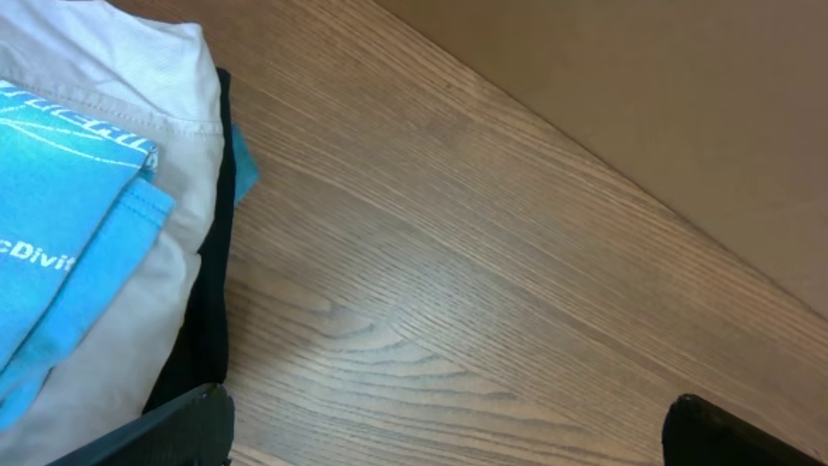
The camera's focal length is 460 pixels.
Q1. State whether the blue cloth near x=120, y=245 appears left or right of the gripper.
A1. Left

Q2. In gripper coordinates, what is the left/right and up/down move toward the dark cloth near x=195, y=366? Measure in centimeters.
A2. Left by 15.9cm, down by 11.7cm

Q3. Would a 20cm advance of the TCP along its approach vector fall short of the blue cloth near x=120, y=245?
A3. No

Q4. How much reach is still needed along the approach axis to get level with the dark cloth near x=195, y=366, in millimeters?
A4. Approximately 149mm

